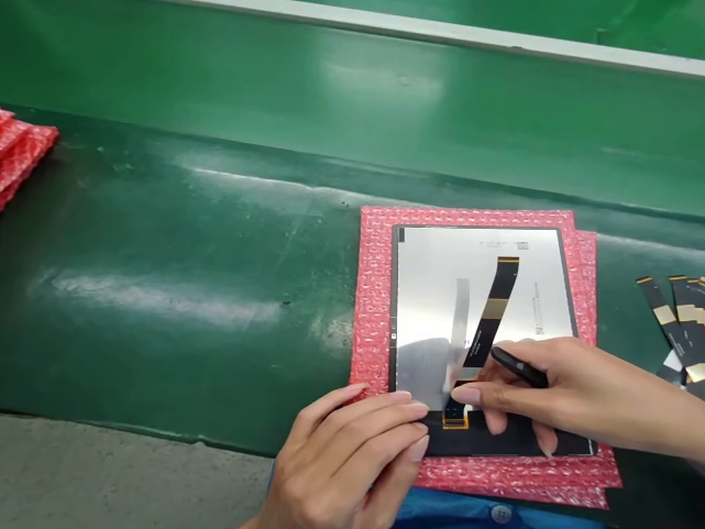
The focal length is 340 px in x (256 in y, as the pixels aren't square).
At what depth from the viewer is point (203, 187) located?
1.182 feet

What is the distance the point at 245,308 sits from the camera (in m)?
0.300

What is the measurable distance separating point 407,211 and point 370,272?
83 mm

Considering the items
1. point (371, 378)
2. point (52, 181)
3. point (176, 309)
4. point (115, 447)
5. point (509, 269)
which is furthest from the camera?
point (115, 447)

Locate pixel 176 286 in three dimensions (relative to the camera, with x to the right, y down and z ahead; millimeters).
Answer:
(-147, 26, 318)

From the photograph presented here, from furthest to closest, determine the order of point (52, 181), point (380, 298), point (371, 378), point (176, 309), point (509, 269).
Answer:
point (52, 181), point (176, 309), point (380, 298), point (371, 378), point (509, 269)

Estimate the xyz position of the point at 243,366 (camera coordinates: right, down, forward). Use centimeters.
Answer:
(-8.5, 10.7, 28.0)

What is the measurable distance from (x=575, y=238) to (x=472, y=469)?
0.854ft

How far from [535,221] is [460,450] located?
0.838 feet

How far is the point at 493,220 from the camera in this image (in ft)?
0.983

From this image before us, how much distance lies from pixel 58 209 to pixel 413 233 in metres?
0.326

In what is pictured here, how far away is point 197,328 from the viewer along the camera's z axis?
11.71 inches

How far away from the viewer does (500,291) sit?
20.8cm

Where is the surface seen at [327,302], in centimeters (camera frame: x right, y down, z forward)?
(-2.0, 4.3, 29.4)

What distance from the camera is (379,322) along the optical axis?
270mm

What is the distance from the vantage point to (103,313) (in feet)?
1.032

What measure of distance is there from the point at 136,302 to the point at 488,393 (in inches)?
11.64

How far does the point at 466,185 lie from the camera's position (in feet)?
1.107

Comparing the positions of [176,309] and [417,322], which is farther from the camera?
[176,309]

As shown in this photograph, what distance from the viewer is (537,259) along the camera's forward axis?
10.89 inches

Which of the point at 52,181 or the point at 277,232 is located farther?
the point at 52,181

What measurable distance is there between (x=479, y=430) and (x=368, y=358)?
0.348 feet

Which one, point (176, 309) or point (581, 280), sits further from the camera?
point (176, 309)
